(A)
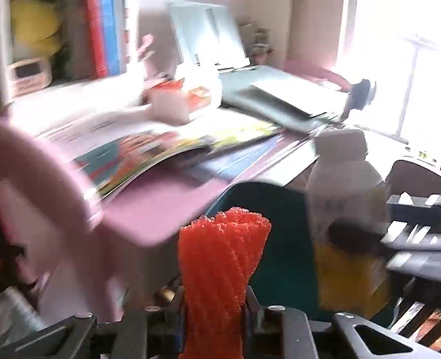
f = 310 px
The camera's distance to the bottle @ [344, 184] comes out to 17.2 centimetres.
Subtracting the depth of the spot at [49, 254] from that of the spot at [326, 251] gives -60.9 centimetres.
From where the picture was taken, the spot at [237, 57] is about 100.2 centimetres away.
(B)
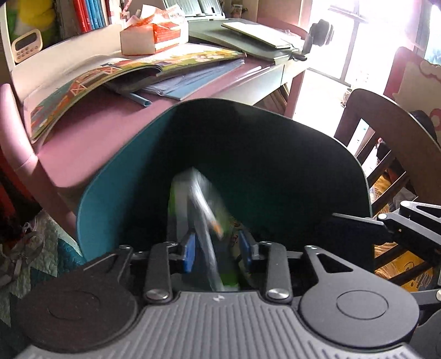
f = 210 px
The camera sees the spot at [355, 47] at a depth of 164.3 centimetres.
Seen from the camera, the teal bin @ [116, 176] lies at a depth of 16.2 centimetres.
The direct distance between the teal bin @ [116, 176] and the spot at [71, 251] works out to 46.0 centimetres.
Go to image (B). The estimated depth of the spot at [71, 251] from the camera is 43.8 centimetres.
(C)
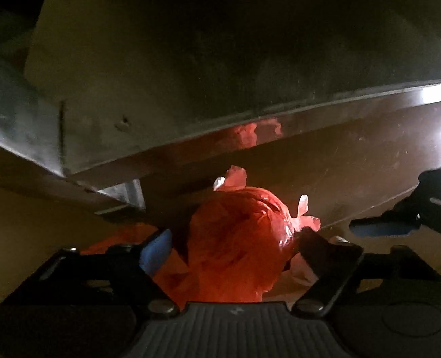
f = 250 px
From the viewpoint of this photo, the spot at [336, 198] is 19.7 centimetres away.
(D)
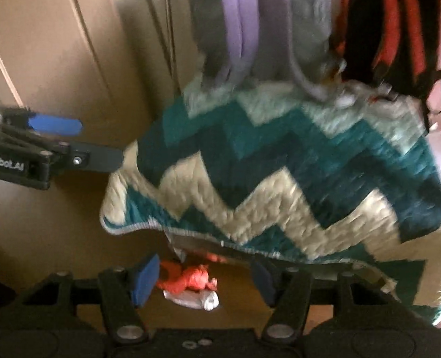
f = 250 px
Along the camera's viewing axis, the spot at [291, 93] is 55.1 centimetres out.
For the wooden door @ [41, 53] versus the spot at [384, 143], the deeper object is the wooden door @ [41, 53].
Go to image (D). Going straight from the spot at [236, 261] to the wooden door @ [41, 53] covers 101.7 centimetres.
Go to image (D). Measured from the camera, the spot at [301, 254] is 42.2 centimetres away.
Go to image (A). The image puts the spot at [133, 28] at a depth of 59.2 centimetres.
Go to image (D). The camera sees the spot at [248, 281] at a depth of 63.4 centimetres.
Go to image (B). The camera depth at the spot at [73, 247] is 46.4 centimetres.
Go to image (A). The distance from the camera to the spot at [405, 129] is 247.5 centimetres.
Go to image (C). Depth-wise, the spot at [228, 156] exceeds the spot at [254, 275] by 7.1 centimetres.
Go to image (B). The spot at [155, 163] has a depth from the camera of 21.7 centimetres.
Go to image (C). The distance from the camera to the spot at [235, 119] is 10.5 centimetres.
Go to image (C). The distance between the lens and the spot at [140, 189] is 19.4 centimetres.
